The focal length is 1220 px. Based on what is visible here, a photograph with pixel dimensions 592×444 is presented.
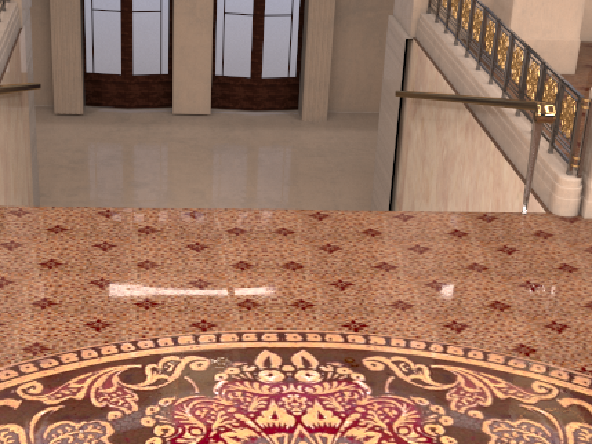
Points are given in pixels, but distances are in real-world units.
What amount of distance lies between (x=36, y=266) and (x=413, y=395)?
248 centimetres

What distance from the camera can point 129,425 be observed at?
5567 mm

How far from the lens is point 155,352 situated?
6254mm

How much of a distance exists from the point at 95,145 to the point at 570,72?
874cm

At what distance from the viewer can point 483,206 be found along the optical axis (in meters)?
10.0

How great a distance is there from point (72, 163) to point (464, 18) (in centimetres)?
802

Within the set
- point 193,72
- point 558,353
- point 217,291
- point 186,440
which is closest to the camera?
point 186,440

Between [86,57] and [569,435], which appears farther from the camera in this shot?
[86,57]

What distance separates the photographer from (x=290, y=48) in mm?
20295

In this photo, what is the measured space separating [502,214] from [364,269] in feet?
4.71

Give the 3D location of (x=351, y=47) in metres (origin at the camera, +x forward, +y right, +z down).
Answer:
(20.49, 0.89, -2.81)

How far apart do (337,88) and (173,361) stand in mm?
14896

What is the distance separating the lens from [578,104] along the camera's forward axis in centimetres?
825

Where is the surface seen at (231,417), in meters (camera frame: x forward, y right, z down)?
(5.69, -0.31, 0.92)

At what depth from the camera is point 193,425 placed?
220 inches

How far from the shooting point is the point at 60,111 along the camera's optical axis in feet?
64.9

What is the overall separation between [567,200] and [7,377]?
13.6 feet

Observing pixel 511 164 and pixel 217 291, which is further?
pixel 511 164

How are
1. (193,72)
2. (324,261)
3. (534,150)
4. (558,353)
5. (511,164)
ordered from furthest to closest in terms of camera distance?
(193,72), (511,164), (534,150), (324,261), (558,353)

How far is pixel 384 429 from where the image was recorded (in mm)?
5664

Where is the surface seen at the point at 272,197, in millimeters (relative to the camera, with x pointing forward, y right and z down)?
(16916, -327, -317)

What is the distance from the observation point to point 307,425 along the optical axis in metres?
5.66

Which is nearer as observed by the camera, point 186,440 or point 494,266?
point 186,440
